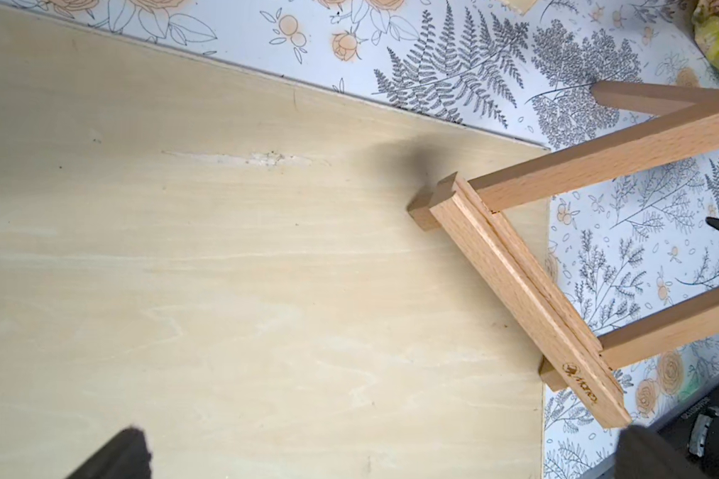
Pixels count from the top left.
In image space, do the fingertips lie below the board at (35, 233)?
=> Yes.
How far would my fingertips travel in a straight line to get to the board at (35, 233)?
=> Approx. 21 centimeters.
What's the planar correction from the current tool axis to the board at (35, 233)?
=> Left 16 centimeters, then down 4 centimeters.
